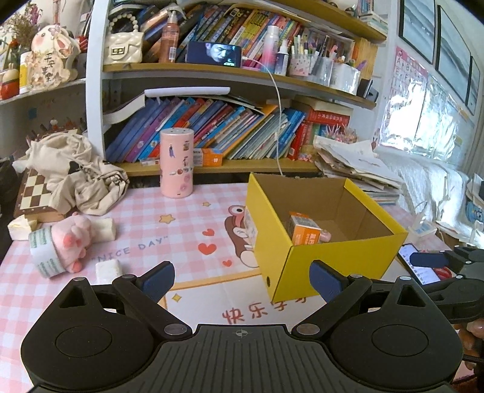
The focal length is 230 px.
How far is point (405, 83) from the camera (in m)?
1.023
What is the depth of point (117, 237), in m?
0.398
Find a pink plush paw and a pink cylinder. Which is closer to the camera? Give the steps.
Pink plush paw: at (70, 237), depth: about 27.3 cm
Pink cylinder: at (177, 163), depth: about 50.5 cm
Comparison: 27.3 < 50.5
Answer: pink plush paw
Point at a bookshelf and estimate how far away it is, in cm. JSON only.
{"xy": [211, 166], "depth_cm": 64.9}
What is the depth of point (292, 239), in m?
0.326
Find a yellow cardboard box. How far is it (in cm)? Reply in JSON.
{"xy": [341, 259], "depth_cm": 30.1}
